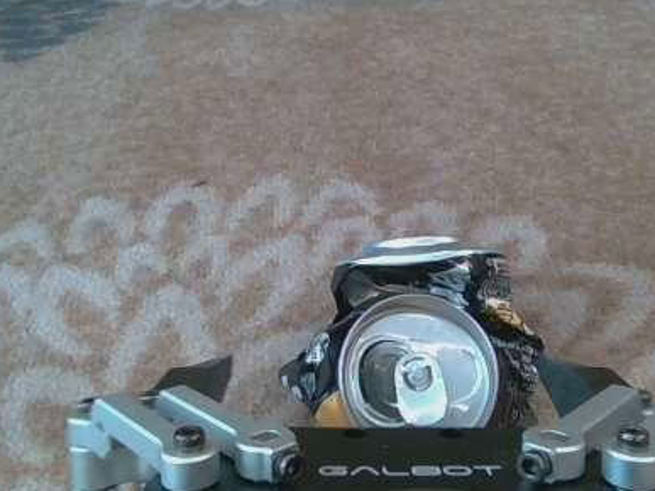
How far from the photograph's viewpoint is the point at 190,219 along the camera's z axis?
344 millimetres

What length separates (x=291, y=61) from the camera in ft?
1.598

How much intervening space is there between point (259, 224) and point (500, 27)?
0.937 feet

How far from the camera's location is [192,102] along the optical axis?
450 millimetres

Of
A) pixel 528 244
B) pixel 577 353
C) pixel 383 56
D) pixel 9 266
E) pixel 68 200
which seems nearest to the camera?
pixel 577 353

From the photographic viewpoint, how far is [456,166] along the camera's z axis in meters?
0.359

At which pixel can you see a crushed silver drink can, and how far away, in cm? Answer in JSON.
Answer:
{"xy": [413, 356], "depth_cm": 21.1}

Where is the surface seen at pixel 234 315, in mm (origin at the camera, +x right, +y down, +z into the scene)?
(-39, 30, 286)

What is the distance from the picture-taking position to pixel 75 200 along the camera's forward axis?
36.7cm

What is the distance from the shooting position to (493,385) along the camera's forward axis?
0.209 m

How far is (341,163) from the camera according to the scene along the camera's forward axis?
0.373 meters

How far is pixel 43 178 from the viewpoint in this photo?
0.388 meters

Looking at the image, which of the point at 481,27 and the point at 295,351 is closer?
the point at 295,351

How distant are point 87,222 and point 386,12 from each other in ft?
1.060

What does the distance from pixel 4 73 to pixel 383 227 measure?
36.2cm

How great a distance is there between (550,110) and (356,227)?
0.160 meters

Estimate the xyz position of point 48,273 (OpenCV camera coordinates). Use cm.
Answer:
(-13.2, 1.3, 32.0)

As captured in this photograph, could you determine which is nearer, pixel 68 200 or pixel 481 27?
pixel 68 200
